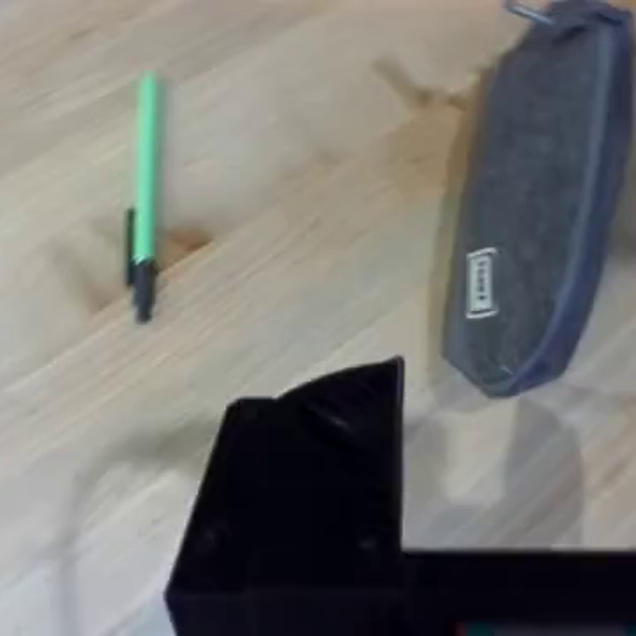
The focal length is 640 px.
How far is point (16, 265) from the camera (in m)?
0.340
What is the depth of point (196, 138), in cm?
37.5
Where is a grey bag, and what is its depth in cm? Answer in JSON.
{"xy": [548, 158], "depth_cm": 32.9}
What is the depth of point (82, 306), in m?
0.342
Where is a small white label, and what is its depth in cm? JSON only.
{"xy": [483, 308], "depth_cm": 33.7}
